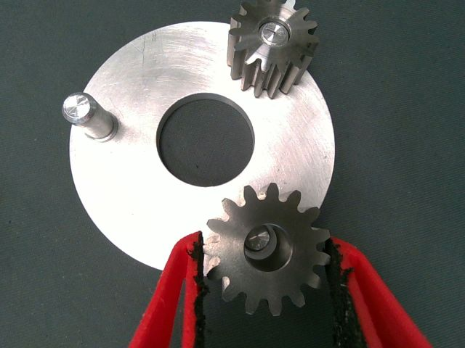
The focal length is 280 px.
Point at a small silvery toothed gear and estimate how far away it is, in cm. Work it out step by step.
Position in the image: (273, 43)
Opposite edges: (228, 49), (314, 49)
Apparent size = 314 - 228 = 86 px
Actual size: about 3.9 cm
Distance = focal length * actual size / apparent size = 280 * 3.9 / 86 = 12.7 cm
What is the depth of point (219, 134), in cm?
15.2
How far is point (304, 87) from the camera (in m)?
0.152
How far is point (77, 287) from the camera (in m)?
0.135
